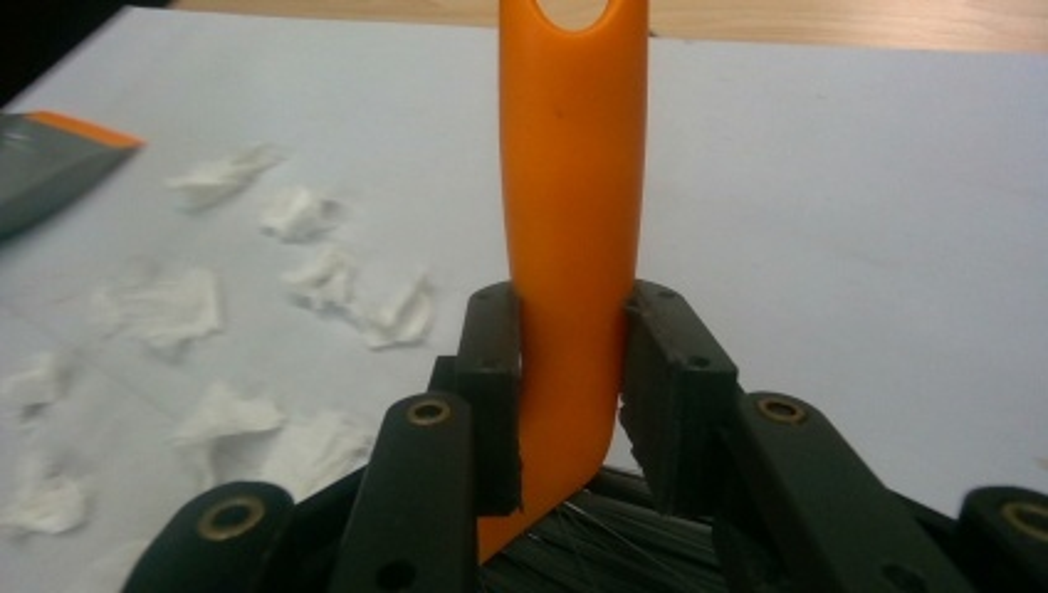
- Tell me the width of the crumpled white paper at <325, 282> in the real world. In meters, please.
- roughly 0.032 meters
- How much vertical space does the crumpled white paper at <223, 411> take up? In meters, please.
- roughly 0.025 meters
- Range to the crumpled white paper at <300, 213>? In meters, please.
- roughly 0.308 meters
